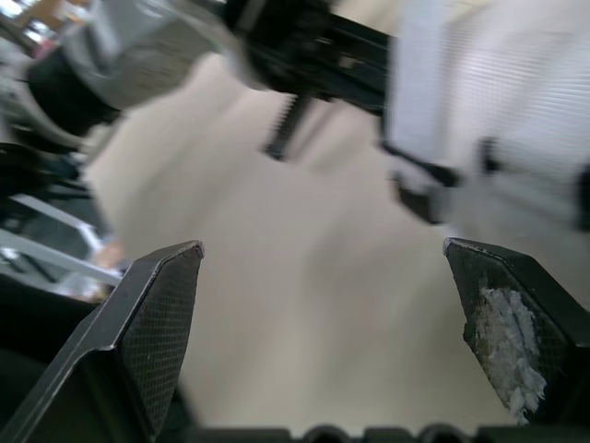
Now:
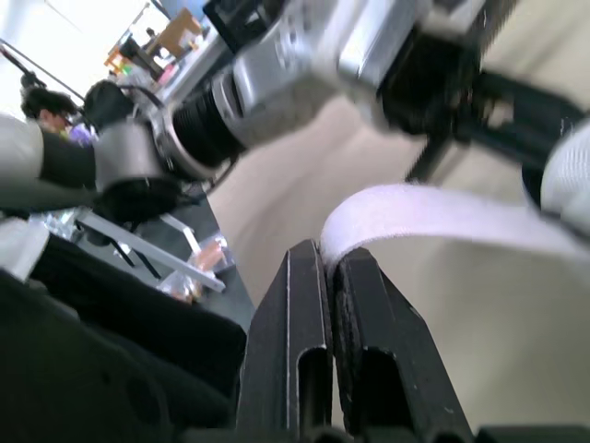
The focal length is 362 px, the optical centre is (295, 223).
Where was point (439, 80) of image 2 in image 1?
[287, 24]
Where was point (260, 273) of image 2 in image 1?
[140, 251]
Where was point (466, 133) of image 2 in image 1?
[320, 81]
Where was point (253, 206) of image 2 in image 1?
[134, 183]
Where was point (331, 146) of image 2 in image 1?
[213, 115]
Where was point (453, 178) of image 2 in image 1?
[323, 137]
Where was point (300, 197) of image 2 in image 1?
[182, 168]
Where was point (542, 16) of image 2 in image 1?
out of view
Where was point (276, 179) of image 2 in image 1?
[158, 153]
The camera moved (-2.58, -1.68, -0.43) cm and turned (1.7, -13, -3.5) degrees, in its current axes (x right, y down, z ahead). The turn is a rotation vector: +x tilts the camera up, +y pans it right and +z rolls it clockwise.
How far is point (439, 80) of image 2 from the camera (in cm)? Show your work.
Same point in image 1: (287, 24)
Lens distortion: small
Corrected for the turn = (287, 24) rotated by (-1.7, 13, 3.5) degrees = (382, 36)
Disparity in x = 382 - 439 = -57 px
Pixels from centre = 382 - 295 = 87 px
Depth = (focal length * move right - pixels from centre * move ahead) / disparity = (362 * (-2.58) - 87 * (-0.43)) / (-57) = (-933.96 - (-37.41)) / (-57) = -896.55 / (-57) = 15.7 cm
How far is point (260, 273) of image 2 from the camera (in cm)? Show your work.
Same point in image 1: (140, 251)
Lens distortion: small
Corrected for the turn = (140, 251) rotated by (-1.7, 13, 3.5) degrees = (228, 253)
Disparity in x = 228 - 260 = -32 px
Pixels from centre = 228 - 295 = -67 px
Depth = (focal length * move right - pixels from centre * move ahead) / disparity = (362 * (-2.58) - (-67) * (-0.43)) / (-32) = (-933.96 - 28.81) / (-32) = -962.77 / (-32) = 30.1 cm
